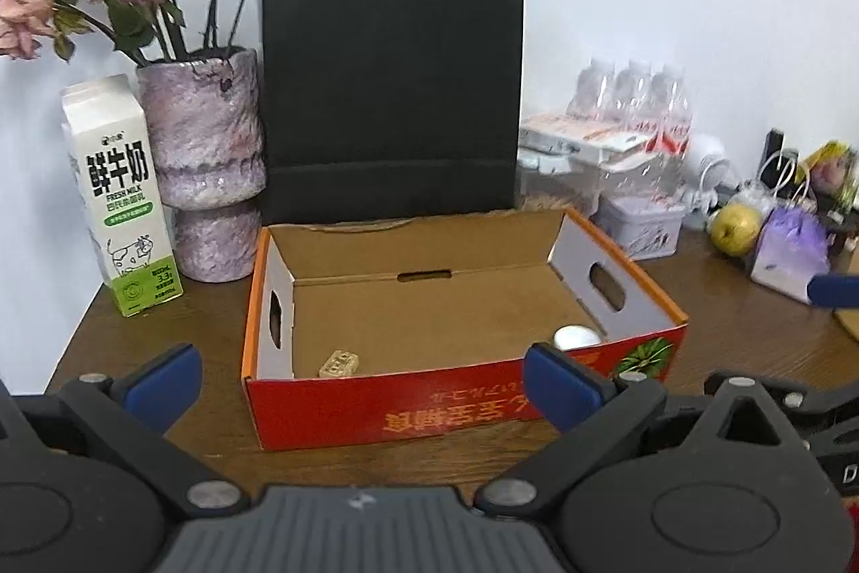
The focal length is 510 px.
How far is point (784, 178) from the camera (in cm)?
61.7
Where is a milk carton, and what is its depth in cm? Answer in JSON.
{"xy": [119, 194], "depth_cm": 43.3}
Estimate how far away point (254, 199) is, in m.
0.53
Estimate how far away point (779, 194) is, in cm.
62.5
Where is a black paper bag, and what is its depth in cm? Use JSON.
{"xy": [392, 90], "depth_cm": 47.3}
